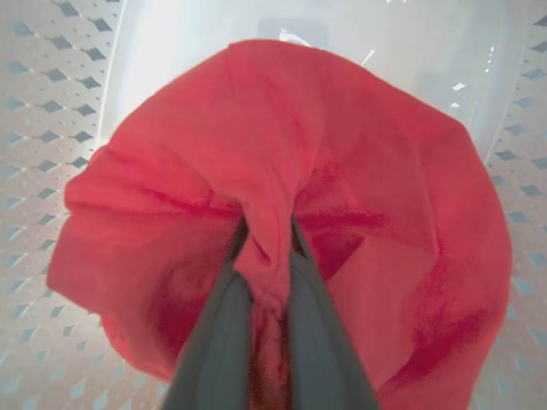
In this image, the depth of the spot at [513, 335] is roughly 10.7 cm.
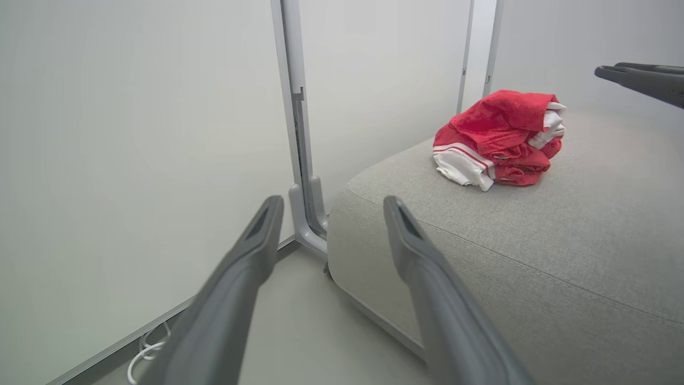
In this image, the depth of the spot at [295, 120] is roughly 72.1 cm.
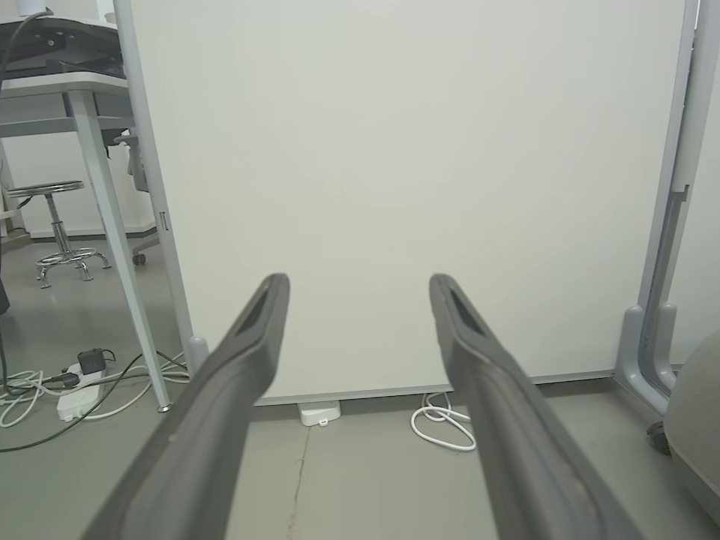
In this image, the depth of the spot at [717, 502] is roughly 50.1 cm.
